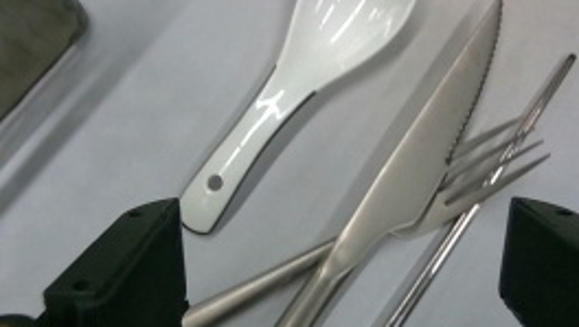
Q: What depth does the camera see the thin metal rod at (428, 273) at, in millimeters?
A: 175 millimeters
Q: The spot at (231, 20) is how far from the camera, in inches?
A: 8.0 inches
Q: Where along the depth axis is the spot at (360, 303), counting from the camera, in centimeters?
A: 17.3 centimeters
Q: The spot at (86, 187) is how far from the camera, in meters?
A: 0.185 meters
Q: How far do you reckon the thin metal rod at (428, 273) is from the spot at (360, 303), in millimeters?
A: 28 millimeters
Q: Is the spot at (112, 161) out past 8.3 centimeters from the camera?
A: Yes
